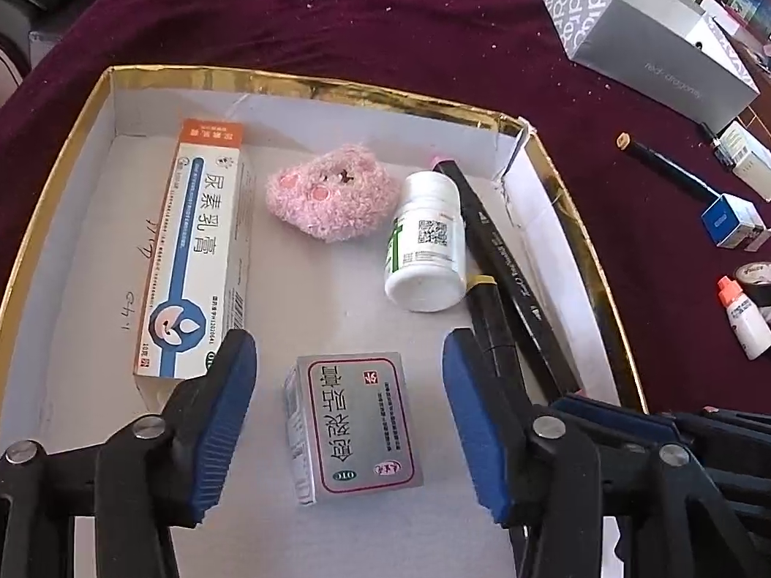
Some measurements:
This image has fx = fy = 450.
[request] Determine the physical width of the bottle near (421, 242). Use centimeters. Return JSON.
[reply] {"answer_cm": 3.1}
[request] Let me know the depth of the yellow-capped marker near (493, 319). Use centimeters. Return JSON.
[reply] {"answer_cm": 18.0}
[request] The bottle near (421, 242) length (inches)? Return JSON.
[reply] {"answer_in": 2.5}
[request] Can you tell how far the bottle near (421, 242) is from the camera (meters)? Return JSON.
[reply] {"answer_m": 0.174}
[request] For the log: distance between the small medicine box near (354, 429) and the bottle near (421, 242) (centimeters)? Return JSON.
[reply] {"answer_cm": 8.1}
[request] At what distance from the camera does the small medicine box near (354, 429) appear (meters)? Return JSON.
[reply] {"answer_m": 0.119}
